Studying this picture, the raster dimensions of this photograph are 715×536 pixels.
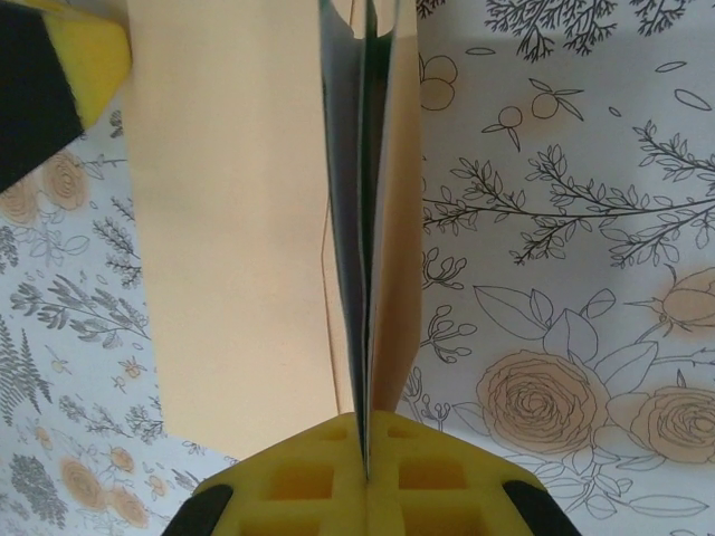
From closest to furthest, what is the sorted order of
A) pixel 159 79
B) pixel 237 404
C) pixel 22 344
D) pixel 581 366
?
pixel 581 366, pixel 159 79, pixel 237 404, pixel 22 344

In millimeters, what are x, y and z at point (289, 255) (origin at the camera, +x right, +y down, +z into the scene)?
(-26, -5, 161)

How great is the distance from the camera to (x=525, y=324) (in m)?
0.137

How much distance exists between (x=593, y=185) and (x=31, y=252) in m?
0.261

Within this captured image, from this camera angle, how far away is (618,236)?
0.119m

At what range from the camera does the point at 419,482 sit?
7.3cm

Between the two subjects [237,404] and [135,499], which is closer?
[237,404]

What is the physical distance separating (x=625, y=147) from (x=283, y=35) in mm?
106

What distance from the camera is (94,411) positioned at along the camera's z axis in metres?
0.249

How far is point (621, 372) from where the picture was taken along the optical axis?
12.9 cm

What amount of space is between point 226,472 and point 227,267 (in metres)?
0.117

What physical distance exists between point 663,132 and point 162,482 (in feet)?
0.913

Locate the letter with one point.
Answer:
[349,223]

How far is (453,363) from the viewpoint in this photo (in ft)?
0.494

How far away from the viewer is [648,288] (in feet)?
0.394

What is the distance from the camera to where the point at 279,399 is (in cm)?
18.5

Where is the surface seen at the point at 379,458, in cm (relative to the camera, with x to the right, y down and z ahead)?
(0.3, 3.2, 7.2)

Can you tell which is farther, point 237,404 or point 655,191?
point 237,404
